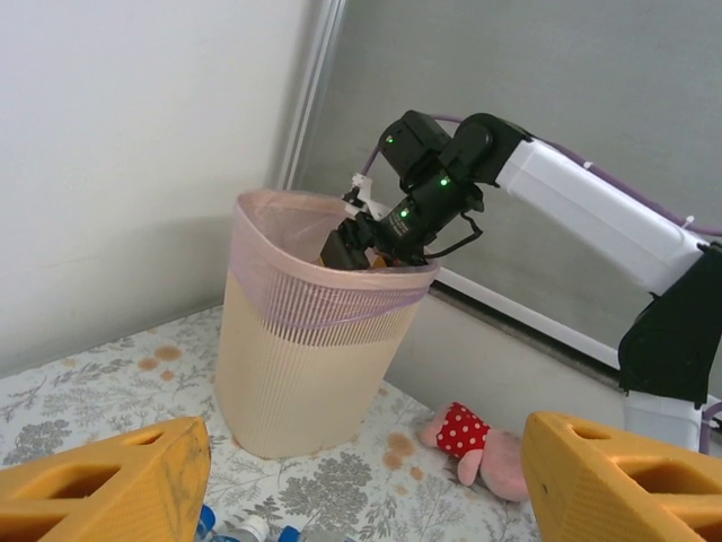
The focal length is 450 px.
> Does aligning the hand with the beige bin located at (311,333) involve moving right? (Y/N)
N
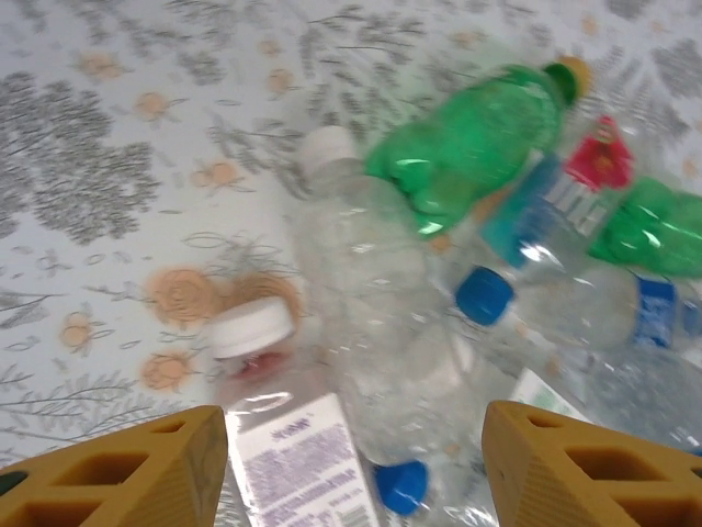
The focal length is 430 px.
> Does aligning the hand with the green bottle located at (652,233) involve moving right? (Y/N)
Y
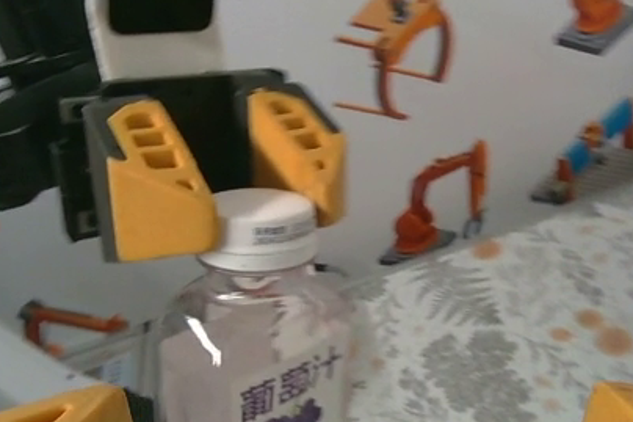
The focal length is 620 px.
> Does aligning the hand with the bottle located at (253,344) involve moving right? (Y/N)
N
